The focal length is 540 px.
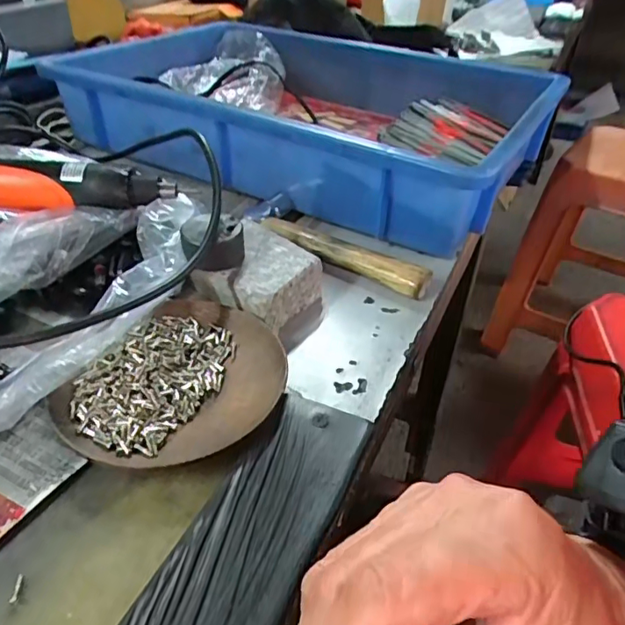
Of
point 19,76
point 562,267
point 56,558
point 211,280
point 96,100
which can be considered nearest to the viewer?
point 56,558

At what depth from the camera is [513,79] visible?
1.808ft

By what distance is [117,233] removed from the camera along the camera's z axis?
13.77 inches

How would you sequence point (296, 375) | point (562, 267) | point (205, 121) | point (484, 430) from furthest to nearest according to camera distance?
point (562, 267), point (484, 430), point (205, 121), point (296, 375)

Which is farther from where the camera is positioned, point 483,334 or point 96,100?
point 483,334

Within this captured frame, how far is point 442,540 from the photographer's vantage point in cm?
14.0

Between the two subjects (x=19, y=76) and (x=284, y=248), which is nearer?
(x=284, y=248)

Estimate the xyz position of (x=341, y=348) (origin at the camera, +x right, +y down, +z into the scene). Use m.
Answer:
(0.017, 0.022, 0.319)

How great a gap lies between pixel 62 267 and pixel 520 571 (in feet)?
0.991

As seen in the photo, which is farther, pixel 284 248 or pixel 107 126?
pixel 107 126

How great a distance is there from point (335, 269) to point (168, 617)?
0.247m

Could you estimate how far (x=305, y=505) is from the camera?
0.737ft

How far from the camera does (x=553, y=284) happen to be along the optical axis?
1.558 metres

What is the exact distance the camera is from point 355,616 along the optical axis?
13.1cm

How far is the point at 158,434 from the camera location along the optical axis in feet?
0.820

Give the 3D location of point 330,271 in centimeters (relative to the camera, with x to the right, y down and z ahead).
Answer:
(1.3, -2.9, 38.4)

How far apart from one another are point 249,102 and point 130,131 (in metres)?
0.176

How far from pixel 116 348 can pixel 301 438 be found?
0.114m

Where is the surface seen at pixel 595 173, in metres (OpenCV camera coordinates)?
(0.547, -0.269, 1.045)

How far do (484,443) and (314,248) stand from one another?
3.690 feet

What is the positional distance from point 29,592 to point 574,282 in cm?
159.5

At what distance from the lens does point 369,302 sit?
1.182 ft

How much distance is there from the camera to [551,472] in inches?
34.46
